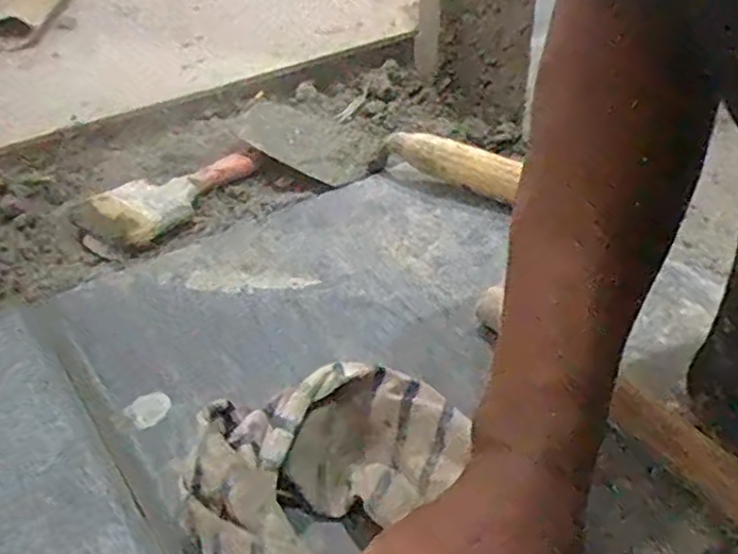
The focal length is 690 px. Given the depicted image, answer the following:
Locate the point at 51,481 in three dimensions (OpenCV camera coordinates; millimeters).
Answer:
(-171, 110, 374)

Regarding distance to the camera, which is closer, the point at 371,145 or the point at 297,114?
the point at 371,145

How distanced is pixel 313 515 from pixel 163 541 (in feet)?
0.246

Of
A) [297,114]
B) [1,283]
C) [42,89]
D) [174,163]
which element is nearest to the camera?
[1,283]

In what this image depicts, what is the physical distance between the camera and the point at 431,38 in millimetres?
732

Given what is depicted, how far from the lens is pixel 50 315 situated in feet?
1.568

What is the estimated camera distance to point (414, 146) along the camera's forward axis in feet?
1.879

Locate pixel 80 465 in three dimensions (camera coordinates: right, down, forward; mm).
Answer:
(-158, 103, 380)

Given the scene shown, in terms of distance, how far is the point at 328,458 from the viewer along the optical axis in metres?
0.353

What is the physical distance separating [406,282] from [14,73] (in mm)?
620

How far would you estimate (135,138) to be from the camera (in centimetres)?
63.9

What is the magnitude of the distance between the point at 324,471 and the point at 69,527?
0.432 ft

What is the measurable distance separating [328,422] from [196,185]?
0.312m

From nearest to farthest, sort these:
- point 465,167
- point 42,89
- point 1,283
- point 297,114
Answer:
point 1,283 < point 465,167 < point 297,114 < point 42,89

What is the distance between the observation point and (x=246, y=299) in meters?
0.479

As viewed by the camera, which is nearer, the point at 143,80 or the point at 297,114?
the point at 297,114

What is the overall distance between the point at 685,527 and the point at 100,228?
448mm

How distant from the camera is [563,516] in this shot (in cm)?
29.9

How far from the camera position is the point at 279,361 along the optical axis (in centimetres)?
44.0

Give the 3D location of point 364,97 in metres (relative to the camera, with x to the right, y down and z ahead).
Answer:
(-0.005, -0.188, 0.728)

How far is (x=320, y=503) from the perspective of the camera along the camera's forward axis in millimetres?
350

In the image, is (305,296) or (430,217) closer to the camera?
(305,296)

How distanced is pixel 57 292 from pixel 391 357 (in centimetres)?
25.0
